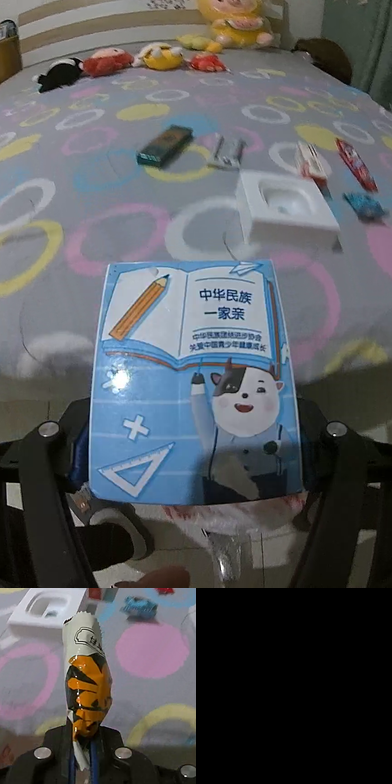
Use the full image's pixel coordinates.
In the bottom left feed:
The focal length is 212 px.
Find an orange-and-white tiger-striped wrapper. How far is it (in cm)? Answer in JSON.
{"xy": [88, 681], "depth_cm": 8.8}
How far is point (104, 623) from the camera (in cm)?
30.7
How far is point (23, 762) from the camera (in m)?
0.068
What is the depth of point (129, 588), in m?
0.354
